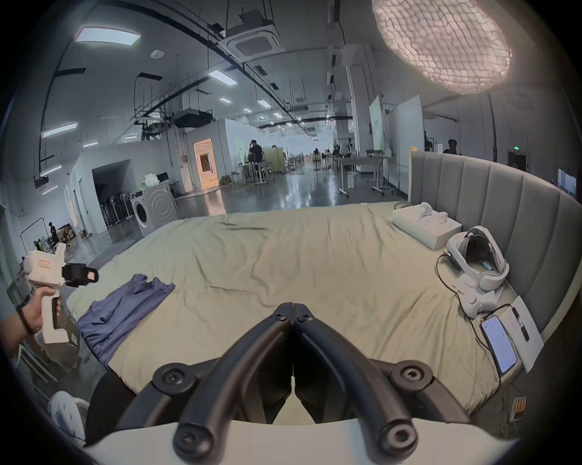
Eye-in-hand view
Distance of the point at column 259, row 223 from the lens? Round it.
3 ft

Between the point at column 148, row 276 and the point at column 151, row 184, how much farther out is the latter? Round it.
5 ft

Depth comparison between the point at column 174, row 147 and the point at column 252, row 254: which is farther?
the point at column 174, row 147

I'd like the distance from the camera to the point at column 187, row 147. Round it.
21 ft

